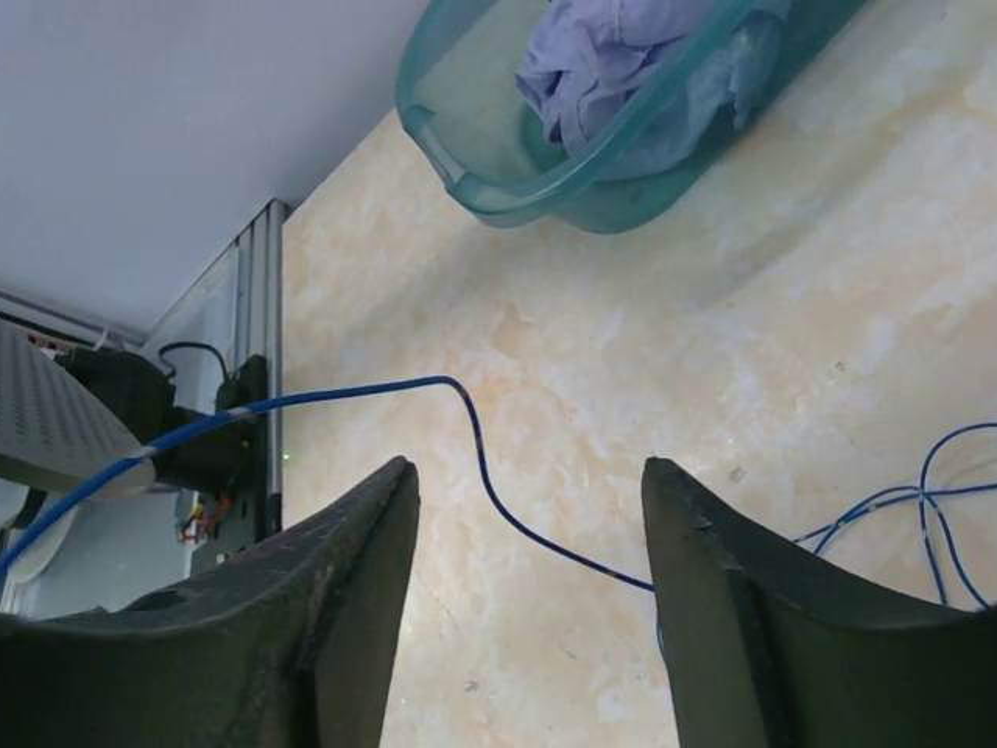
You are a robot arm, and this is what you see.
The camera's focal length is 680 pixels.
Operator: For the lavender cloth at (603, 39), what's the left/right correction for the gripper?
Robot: Approximately 0.031 m to the right.
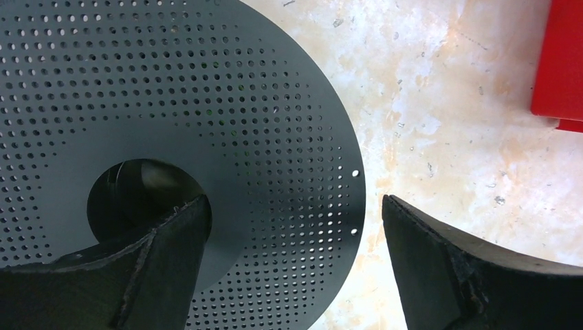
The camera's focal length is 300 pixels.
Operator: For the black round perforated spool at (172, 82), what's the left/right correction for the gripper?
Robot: Approximately 0.049 m to the left.
